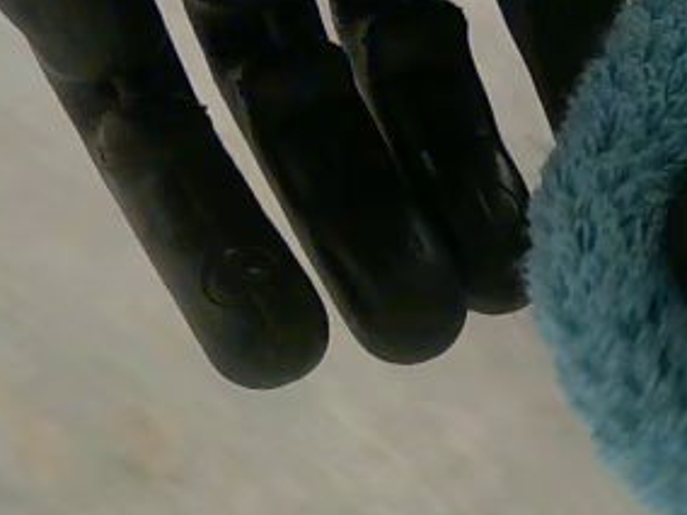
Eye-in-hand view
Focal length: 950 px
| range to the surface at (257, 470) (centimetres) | 60.8 |
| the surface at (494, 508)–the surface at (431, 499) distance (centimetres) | 4.2 |
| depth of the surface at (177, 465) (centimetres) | 60.9 |
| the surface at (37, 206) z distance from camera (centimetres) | 64.3 |
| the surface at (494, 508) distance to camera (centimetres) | 60.3 |
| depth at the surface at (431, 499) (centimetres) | 60.4 |
